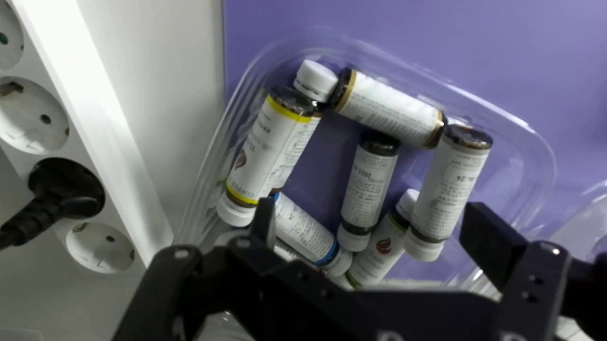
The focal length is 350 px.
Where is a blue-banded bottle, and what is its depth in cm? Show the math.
Pixel: (306, 230)
Endpoints: (296, 250), (318, 222)
Apparent span = sqrt((318 - 296)^2 + (250 - 222)^2) = 36 px
True span ≈ 2.4 cm
Depth = focal length * true span / apparent span = 350 * 2.4 / 36 = 23.3 cm
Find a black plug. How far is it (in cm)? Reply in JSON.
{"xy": [66, 186], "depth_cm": 18.0}
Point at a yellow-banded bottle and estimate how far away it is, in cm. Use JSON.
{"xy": [270, 152], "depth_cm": 16.9}
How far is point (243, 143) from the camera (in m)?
0.18
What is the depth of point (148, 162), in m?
0.23
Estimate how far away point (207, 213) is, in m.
0.24
